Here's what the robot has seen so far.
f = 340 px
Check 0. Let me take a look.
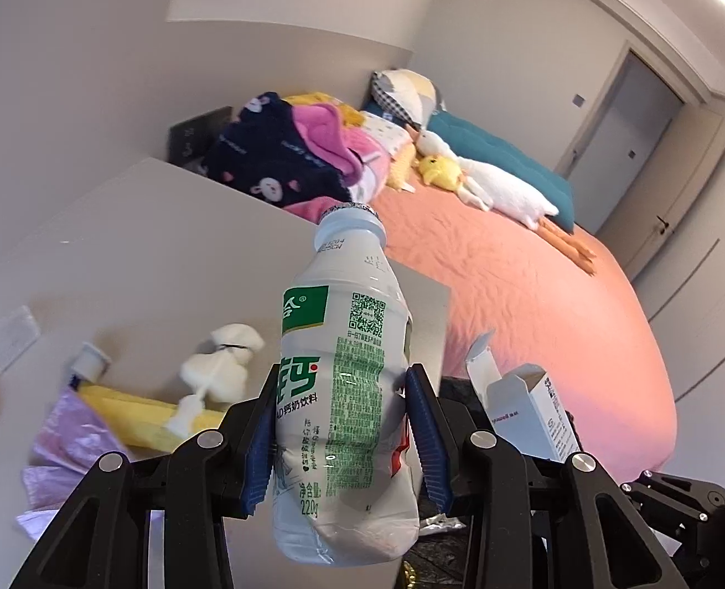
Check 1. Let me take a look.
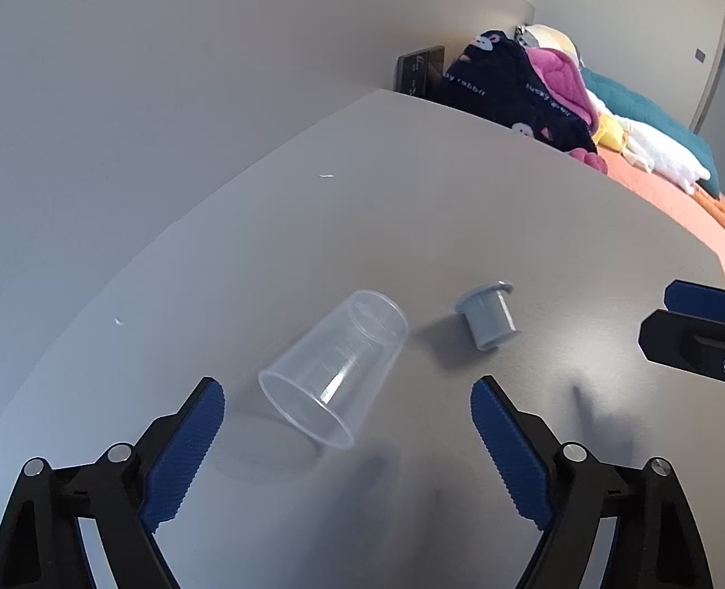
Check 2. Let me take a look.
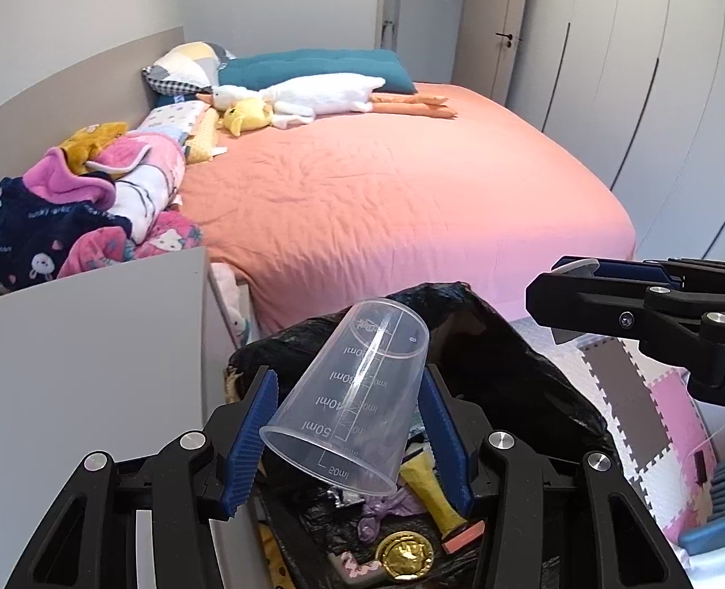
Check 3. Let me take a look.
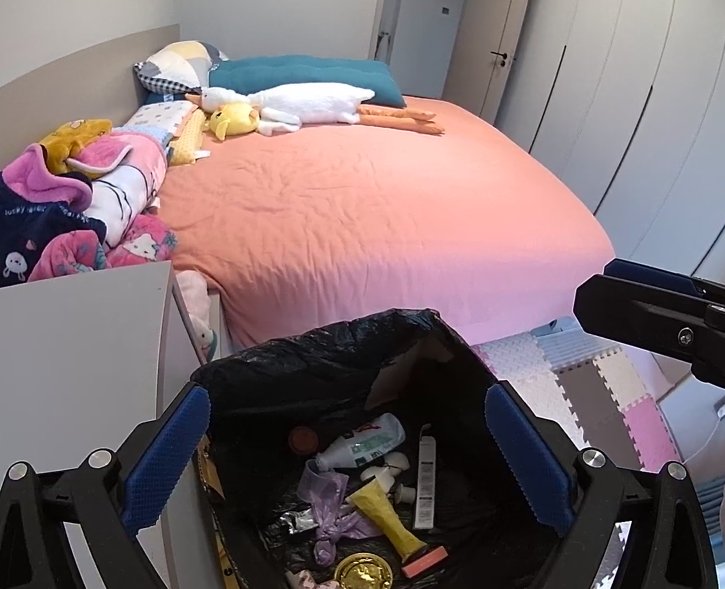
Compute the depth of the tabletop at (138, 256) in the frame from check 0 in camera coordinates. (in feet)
1.0 feet

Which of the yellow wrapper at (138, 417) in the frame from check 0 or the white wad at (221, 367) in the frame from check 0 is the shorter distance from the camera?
the yellow wrapper

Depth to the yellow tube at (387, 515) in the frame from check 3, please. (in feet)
1.3 feet

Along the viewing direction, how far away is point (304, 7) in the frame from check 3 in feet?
6.2 feet

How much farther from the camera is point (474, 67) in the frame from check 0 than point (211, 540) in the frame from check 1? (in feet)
6.8 feet

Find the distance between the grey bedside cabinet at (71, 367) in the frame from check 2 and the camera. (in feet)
0.7 feet

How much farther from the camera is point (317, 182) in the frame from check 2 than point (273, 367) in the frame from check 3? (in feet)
1.9 feet

